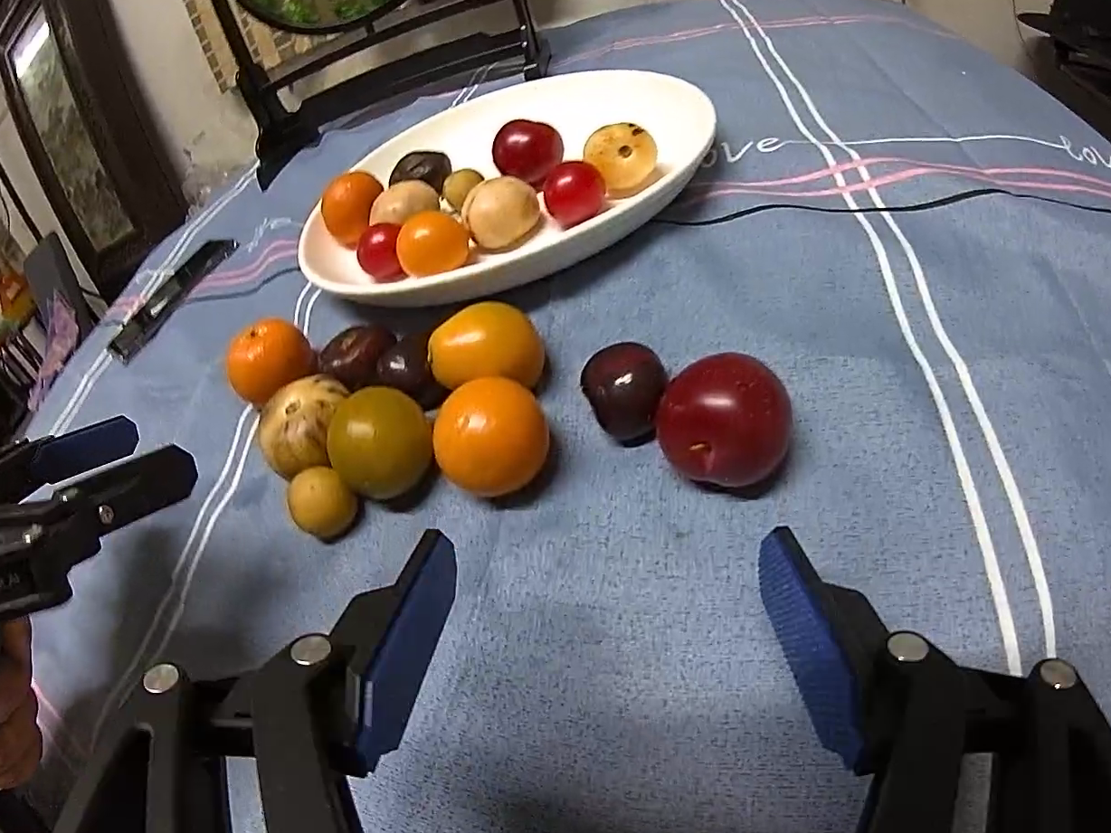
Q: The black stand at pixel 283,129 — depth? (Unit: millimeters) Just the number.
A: 545
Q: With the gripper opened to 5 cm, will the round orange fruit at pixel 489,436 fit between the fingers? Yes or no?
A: Yes.
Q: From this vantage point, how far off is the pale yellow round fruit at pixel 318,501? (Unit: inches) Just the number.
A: 6.7
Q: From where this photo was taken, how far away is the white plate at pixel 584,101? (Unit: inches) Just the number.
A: 14.1
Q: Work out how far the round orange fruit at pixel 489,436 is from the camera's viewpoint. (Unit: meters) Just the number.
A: 0.161
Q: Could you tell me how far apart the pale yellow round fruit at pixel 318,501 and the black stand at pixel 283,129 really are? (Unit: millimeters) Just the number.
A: 606
